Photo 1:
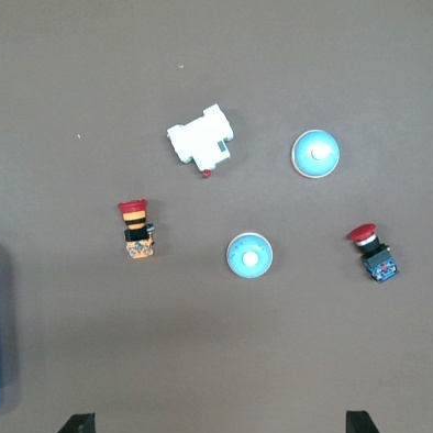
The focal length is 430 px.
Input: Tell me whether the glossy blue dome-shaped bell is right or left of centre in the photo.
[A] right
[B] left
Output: A
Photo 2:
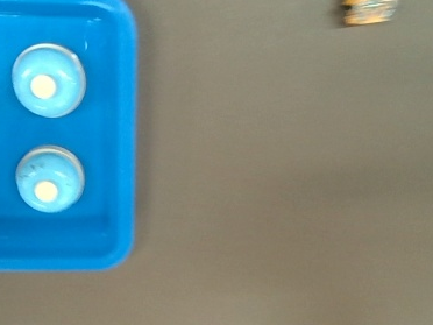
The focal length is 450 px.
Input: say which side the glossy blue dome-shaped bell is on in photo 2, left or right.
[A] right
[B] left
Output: B
